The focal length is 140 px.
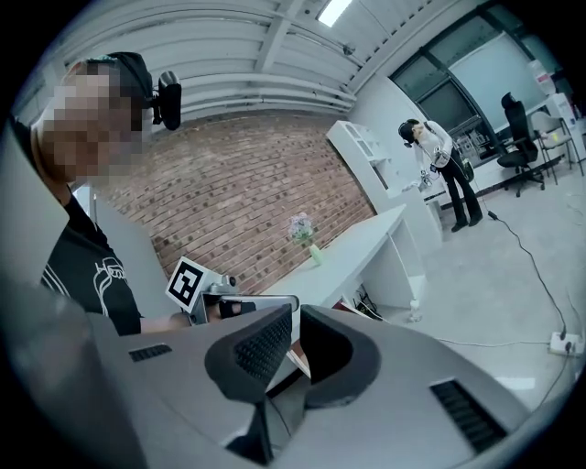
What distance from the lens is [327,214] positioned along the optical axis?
55.94 inches

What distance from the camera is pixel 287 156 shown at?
139.7 cm

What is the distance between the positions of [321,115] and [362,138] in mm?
953

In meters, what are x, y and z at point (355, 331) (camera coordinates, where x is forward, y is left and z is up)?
(0.062, -0.033, -0.053)

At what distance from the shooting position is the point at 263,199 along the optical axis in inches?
46.14

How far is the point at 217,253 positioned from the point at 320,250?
0.858 metres

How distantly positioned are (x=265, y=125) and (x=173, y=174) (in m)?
1.178

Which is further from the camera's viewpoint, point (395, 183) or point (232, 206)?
point (395, 183)

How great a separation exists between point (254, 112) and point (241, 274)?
1910 millimetres

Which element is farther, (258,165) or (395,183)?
(395,183)

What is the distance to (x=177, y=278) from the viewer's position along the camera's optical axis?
0.529 ft

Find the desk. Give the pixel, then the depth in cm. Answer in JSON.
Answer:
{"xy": [357, 248], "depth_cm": 74.0}

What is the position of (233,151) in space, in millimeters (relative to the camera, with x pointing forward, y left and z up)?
(1157, 593, 788)

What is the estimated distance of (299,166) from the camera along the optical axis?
1431 mm

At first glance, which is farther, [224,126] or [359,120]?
[359,120]

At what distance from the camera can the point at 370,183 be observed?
5.275 feet

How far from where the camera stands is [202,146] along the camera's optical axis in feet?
3.422

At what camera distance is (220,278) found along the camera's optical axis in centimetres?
21.1
